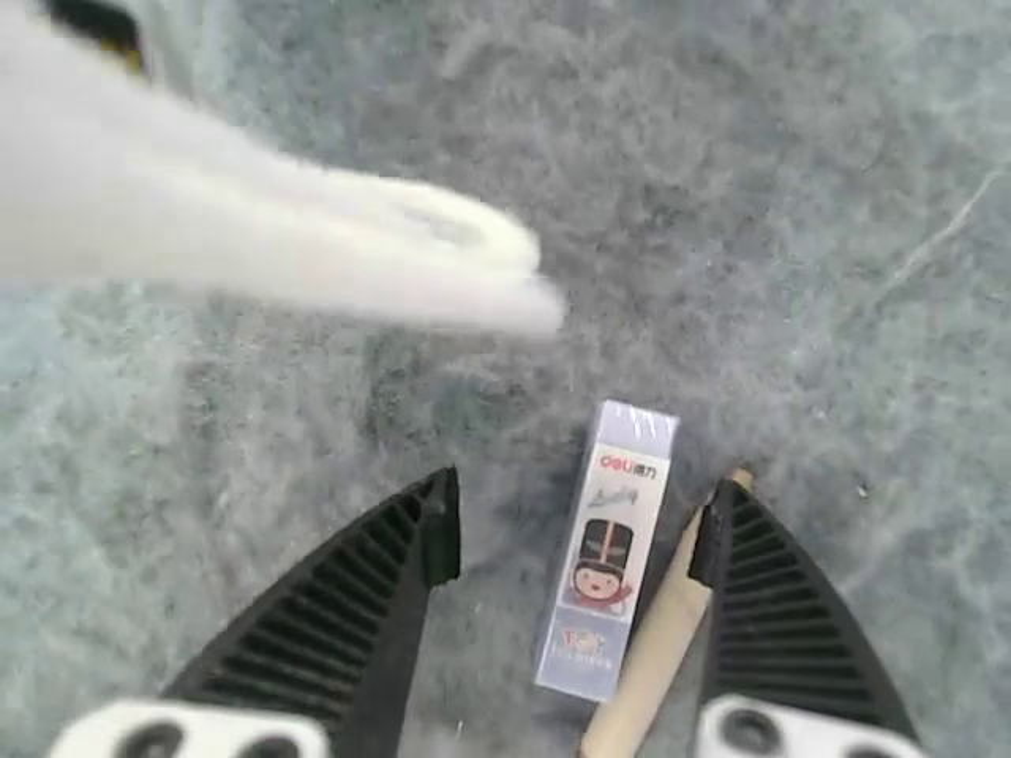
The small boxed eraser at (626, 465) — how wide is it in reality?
0.016 metres
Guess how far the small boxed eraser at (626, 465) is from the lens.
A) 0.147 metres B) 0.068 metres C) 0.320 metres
A) 0.147 metres
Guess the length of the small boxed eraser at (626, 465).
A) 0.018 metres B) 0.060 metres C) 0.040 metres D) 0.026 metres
B) 0.060 metres
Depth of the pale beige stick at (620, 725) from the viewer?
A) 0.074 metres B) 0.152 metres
B) 0.152 metres
